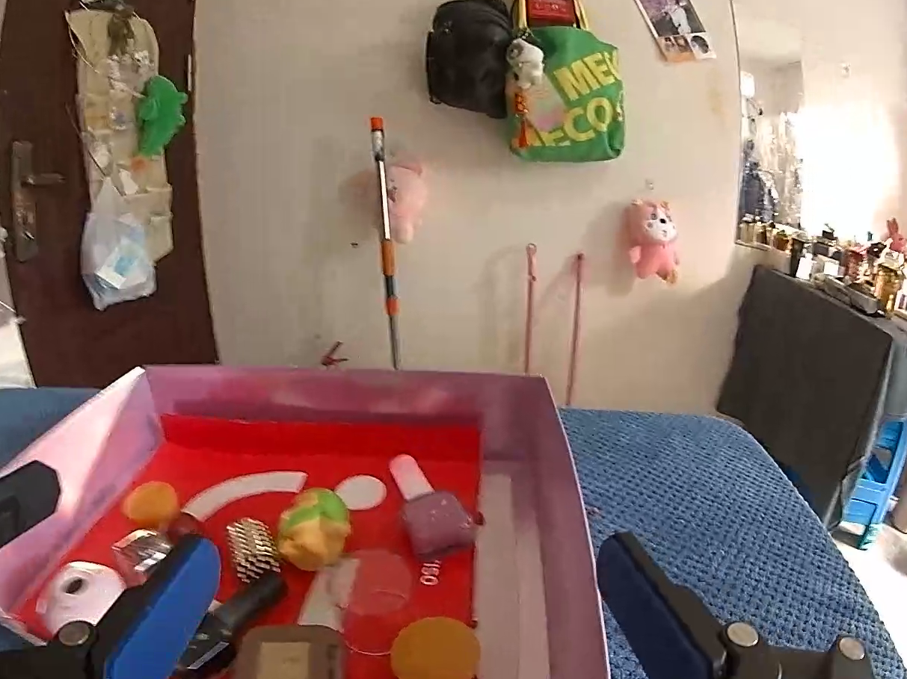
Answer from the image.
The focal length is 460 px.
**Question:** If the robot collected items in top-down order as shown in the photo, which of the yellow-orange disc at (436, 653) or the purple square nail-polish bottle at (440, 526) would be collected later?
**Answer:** the yellow-orange disc

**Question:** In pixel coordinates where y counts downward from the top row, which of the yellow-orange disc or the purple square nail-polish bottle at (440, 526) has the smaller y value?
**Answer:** the purple square nail-polish bottle

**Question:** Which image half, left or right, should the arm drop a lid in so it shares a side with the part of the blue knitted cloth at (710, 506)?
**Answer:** right

